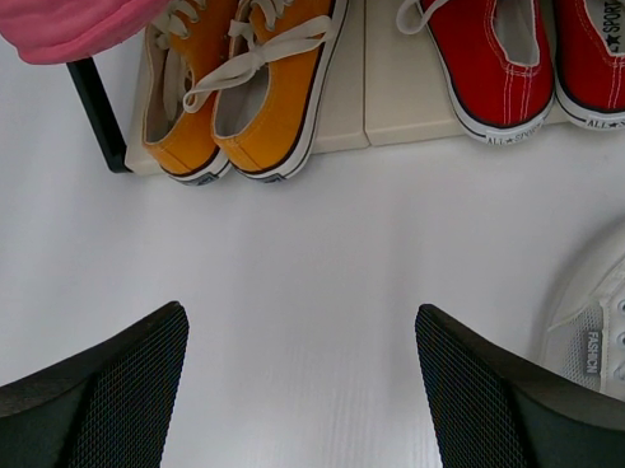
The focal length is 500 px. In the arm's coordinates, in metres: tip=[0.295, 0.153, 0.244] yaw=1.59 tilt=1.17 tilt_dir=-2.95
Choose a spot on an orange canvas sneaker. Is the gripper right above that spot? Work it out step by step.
Orange canvas sneaker: at (187, 42)
Going straight down, the gripper lands at: (422, 360)
Offset right in the image ≈ -0.151 m
Offset up in the image ≈ 0.239 m
Image right, in the arm's axes = (cos(yaw), sin(yaw)) = (cos(1.59), sin(1.59)) = (-0.019, 1.000)
Image up, in the arm's axes = (-sin(yaw), cos(yaw)) = (-1.000, -0.019)
Move = offset right × image right + offset up × image up = -0.151 × (-0.019, 1.000) + 0.239 × (-1.000, -0.019) = (-0.236, -0.156) m
Target = tip + move = (0.295, 0.153) + (-0.236, -0.156) = (0.059, -0.003) m
Distance to move = √((-0.236)² + (-0.156)²) = 0.283 m
Lined up (within 0.02 m)? 0.283 ≥ 0.02, so no
